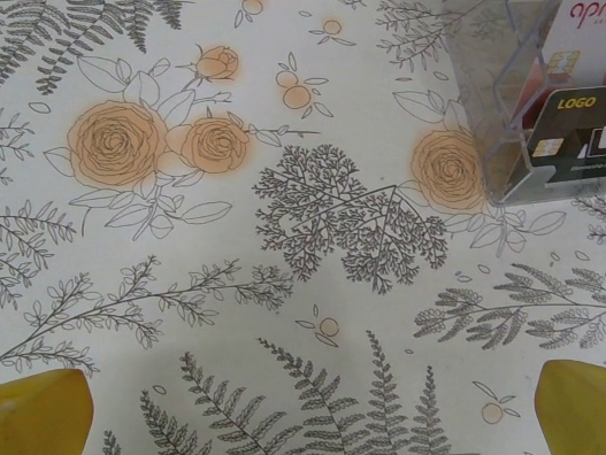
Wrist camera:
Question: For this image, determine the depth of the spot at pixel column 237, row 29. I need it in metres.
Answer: 0.208

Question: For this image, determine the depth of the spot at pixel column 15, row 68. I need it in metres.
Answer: 0.191

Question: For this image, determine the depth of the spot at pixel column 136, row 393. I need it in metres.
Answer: 0.165

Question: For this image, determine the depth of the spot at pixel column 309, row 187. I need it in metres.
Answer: 0.193

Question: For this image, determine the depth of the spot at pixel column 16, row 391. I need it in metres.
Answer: 0.081

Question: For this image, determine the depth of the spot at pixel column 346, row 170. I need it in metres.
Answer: 0.197

